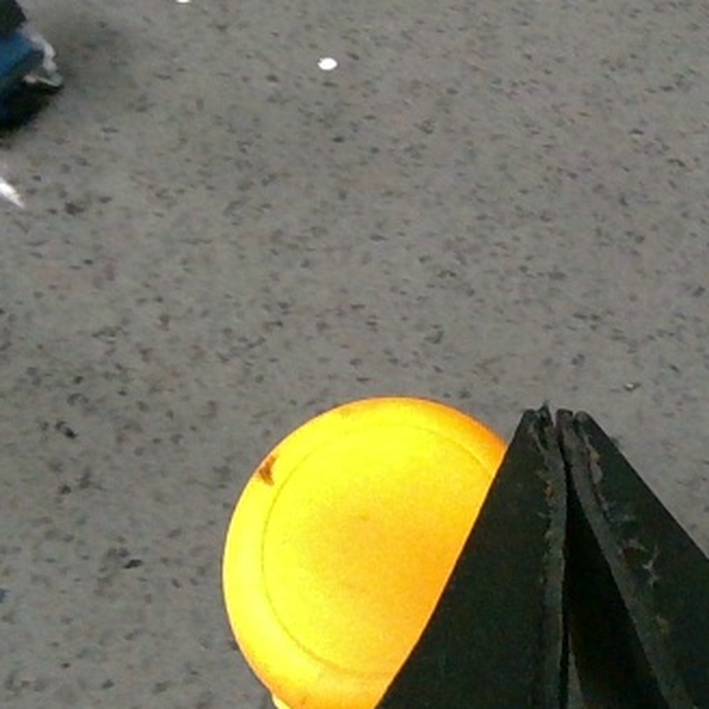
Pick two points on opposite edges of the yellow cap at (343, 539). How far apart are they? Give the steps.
Actual span ~ 3.6 cm
Edges: (269, 688), (414, 398)
Span in pixels = sqrt((414 - 269)**2 + (688 - 398)**2) = 324 px
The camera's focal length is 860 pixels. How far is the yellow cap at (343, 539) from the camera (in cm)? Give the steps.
Distance = focal length * actual span / span in pixels = 860 * 3.6 / 324 = 9.6 cm
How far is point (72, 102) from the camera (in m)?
0.241
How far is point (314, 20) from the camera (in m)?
0.261
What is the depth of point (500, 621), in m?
0.066
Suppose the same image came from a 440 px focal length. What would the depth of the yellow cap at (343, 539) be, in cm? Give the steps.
Distance = focal length * actual span / span in pixels = 440 * 3.6 / 324 = 4.9 cm
